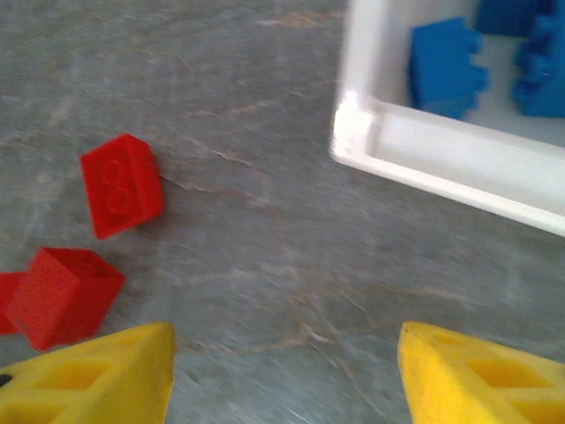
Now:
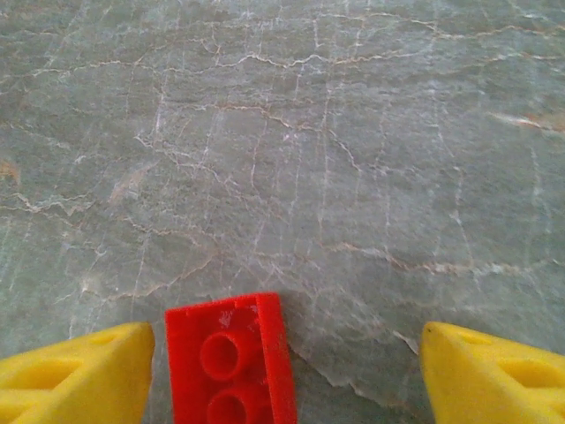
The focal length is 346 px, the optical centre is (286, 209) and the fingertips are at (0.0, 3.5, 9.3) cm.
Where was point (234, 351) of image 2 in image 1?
[118, 167]
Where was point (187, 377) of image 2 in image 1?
[95, 188]
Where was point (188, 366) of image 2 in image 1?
[95, 182]
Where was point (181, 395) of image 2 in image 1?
[93, 198]
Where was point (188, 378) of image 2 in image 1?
[95, 188]
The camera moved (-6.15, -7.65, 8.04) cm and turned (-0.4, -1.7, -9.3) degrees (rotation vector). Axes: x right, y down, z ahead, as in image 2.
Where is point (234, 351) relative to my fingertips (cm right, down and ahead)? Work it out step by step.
Same point in image 1: (118, 167)
Lens distortion: small
Corrected for the turn = (118, 167) rotated by (0.4, 1.7, 9.3) degrees = (139, 140)
Disparity in y = 140 - 351 = -211 px
Pixels from centre = 140 - 209 = -69 px
Depth = (focal length * move down - pixels from centre * move ahead) / disparity = (346 * (-7.65) - (-69) * 8.04) / (-211) = (-2646.9 - (-554.76)) / (-211) = -2092.14 / (-211) = 9.9 cm
Right of the camera = (x - centre x) * depth / focal length = (234 - 286) * 9.9 / 346 = -1.5 cm
Down from the camera = (y - centre y) * depth / focal length = (351 - 209) * 9.9 / 346 = 4.1 cm
From the fingertips = (right, down, depth) - fingertips = (-1.5, 4.1, 9.9) - (0.0, 3.5, 9.3) = (-1.5, 0.6, 0.6) cm
Between the fingers? yes
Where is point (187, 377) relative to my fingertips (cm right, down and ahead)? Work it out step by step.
Same point in image 1: (95, 188)
Lens distortion: small
Corrected for the turn = (95, 188) rotated by (0.4, 1.7, 9.3) degrees = (114, 157)
Disparity in y = 157 - 377 = -220 px
Pixels from centre = 157 - 209 = -52 px
Depth = (focal length * move down - pixels from centre * move ahead) / disparity = (346 * (-7.65) - (-52) * 8.04) / (-220) = (-2646.9 - (-418.08)) / (-220) = -2228.82 / (-220) = 10.1 cm
Right of the camera = (x - centre x) * depth / focal length = (187 - 286) * 10.1 / 346 = -2.9 cm
Down from the camera = (y - centre y) * depth / focal length = (377 - 209) * 10.1 / 346 = 4.9 cm
From the fingertips = (right, down, depth) - fingertips = (-2.9, 4.9, 10.1) - (0.0, 3.5, 9.3) = (-2.9, 1.4, 0.8) cm
Between the fingers? maybe
